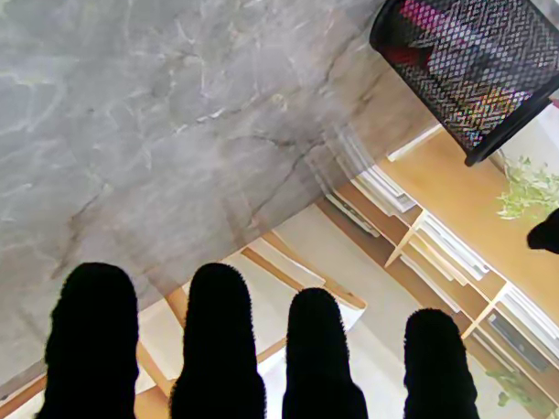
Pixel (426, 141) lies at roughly 673 millimetres from the camera.
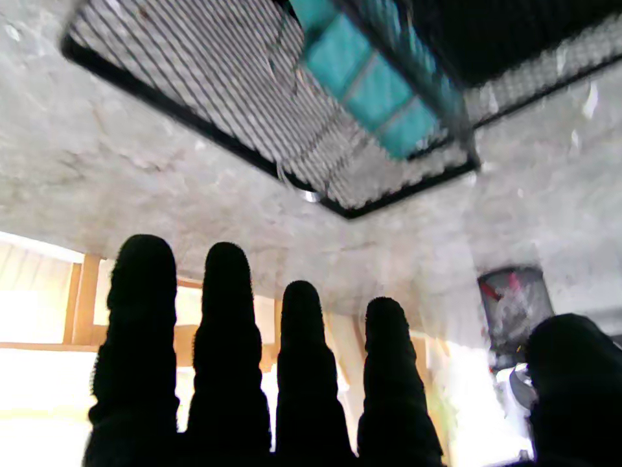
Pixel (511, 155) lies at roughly 254 millimetres from the camera.
